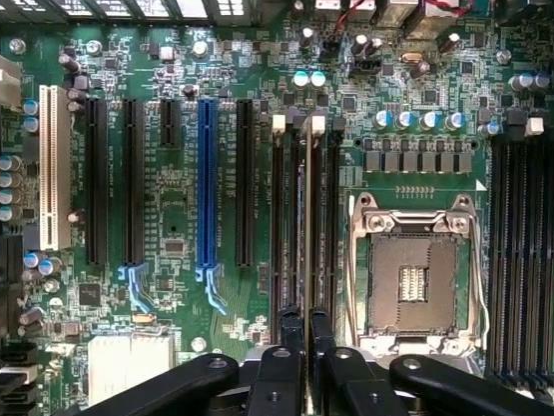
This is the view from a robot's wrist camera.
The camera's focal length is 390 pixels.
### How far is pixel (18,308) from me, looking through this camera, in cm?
21.2 cm

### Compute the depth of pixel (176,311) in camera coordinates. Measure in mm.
220 mm

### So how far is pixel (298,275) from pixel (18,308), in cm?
15.6 cm

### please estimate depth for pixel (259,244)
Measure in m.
0.221 m

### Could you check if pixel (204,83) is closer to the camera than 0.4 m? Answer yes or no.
yes

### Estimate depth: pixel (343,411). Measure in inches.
3.5 in

